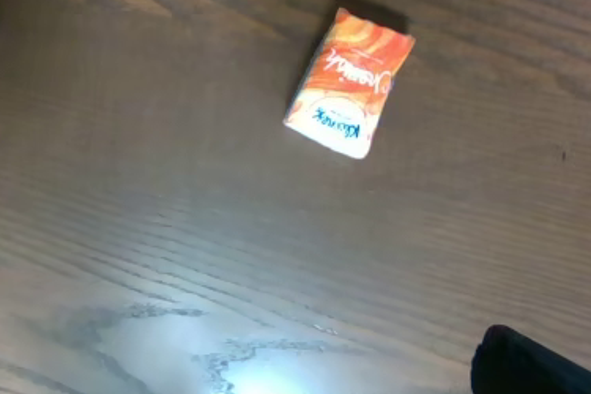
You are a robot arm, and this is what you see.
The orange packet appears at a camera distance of 28 cm.
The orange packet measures 5 cm across.
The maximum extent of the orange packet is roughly 7 cm.
